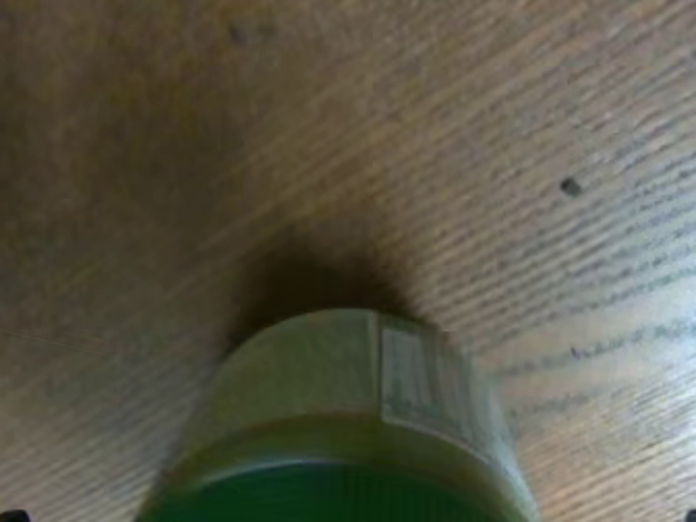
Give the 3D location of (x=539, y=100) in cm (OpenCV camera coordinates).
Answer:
(3.6, -3.0, 12.7)

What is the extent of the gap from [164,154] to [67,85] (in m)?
0.022

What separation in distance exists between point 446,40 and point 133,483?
118 millimetres

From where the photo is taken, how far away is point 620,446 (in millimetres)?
145

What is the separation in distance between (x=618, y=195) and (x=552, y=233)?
0.57 inches

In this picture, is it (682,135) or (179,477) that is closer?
(179,477)

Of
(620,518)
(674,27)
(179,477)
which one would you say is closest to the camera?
(179,477)

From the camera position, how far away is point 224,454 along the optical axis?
0.087 meters

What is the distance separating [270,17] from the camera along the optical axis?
126mm

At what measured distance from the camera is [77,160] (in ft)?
0.443

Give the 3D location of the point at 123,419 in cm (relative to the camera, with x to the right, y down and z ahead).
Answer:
(-5.0, 3.6, 15.0)

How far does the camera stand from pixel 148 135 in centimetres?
13.3

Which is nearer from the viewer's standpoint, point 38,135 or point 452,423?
point 452,423

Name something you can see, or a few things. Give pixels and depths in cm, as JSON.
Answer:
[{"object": "jar", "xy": [349, 489], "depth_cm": 7.7}]

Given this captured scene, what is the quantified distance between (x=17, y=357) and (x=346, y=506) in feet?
0.337

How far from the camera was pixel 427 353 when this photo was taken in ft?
0.397

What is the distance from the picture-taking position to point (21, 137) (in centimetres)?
13.4

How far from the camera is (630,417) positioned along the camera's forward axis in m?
0.143
